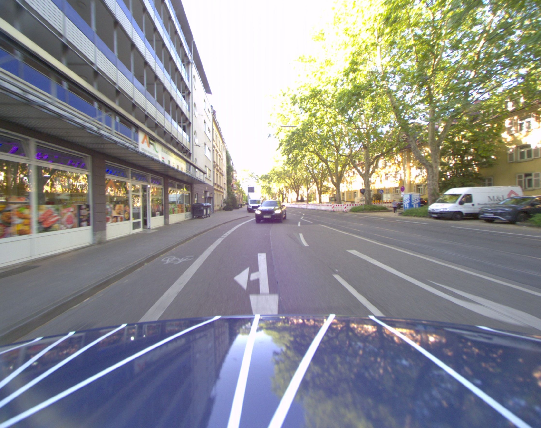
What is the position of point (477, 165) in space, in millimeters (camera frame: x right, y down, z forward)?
(22659, -5399, 25729)

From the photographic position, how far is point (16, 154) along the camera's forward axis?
528 centimetres

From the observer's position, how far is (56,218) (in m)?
5.77

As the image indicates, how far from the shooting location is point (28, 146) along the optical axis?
4919 mm

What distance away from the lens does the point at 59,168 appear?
6807mm

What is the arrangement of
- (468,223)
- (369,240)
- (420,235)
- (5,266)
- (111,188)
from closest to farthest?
1. (5,266)
2. (111,188)
3. (369,240)
4. (420,235)
5. (468,223)

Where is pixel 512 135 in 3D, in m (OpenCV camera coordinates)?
(25.24, -8.30, 24.52)

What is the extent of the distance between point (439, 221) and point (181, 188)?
2012 cm

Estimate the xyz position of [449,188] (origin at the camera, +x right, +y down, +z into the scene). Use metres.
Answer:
(20.33, -3.05, 26.58)

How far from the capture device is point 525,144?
77.6 feet

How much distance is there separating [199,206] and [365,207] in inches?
872

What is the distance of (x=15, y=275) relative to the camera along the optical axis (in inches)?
181

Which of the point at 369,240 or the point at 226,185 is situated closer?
the point at 369,240

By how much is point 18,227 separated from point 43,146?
81.8 inches

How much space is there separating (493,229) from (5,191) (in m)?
31.3

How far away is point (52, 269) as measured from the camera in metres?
5.06

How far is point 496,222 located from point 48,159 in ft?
71.3

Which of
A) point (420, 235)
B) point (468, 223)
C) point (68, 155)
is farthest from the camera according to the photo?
point (468, 223)

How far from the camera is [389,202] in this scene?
39557 millimetres

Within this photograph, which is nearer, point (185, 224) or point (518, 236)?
point (518, 236)

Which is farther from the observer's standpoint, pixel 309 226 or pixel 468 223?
pixel 468 223

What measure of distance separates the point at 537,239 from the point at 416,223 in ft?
21.6

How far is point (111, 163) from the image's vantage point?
7.98 meters
